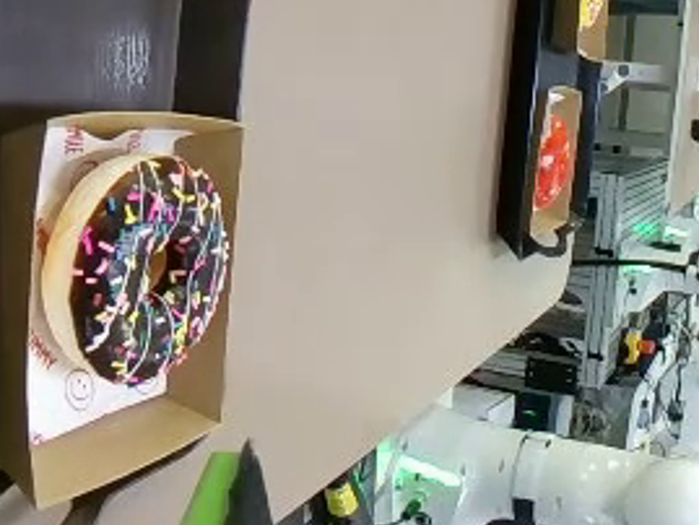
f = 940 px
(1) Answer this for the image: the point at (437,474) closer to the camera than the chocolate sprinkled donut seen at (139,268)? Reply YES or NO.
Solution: NO
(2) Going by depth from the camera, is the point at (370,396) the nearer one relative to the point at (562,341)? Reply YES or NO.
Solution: YES
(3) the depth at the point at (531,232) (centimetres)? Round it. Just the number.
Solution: 89
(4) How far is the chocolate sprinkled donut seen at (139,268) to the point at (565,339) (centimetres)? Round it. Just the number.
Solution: 256
